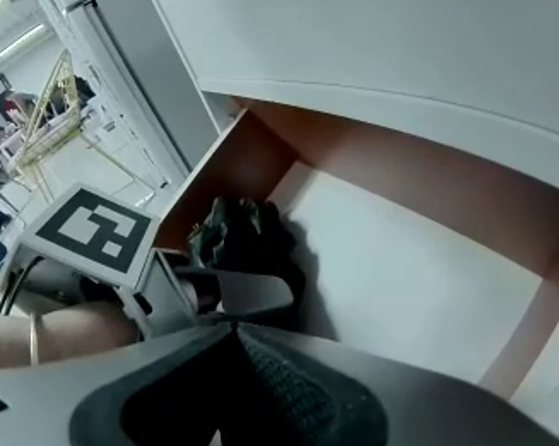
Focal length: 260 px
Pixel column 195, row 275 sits 15.2cm from the camera.
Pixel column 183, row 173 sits 63.3cm from the camera.
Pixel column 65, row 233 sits 10.2cm from the camera.
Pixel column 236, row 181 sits 28.1cm from the camera.
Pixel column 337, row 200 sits 25.6cm from the camera.
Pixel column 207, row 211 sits 27.5cm from the camera.
